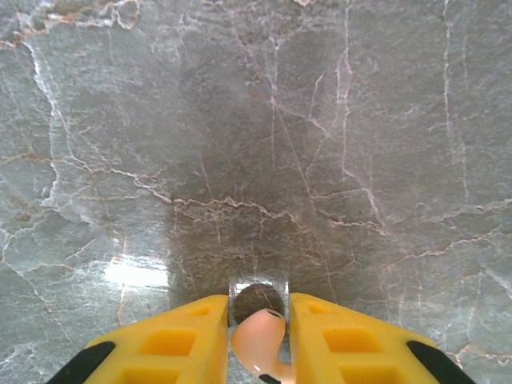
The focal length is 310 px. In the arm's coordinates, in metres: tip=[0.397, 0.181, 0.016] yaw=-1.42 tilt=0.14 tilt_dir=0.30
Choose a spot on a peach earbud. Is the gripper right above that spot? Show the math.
Peach earbud: pixel (257, 338)
Spot straight below the gripper: (260, 307)
Offset right in the image ≈ -0.001 m
Offset up in the image ≈ -0.001 m
Image right, in the arm's axes = (cos(yaw), sin(yaw)) = (cos(-1.42), sin(-1.42)) = (0.150, -0.989)
Image up, in the arm's axes = (-sin(yaw), cos(yaw)) = (0.989, 0.150)
Move = offset right · image right + offset up · image up = -0.001 · (0.150, -0.989) + (-0.001) · (0.989, 0.150) = (-0.001, 0.001) m
Target = tip + move = (0.397, 0.181) + (-0.001, 0.001) = (0.396, 0.182) m
Distance to move = √((-0.001)² + 0.001²) = 0.001 m
Lined up (within 0.02 m)? 0.001 < 0.02, so yes
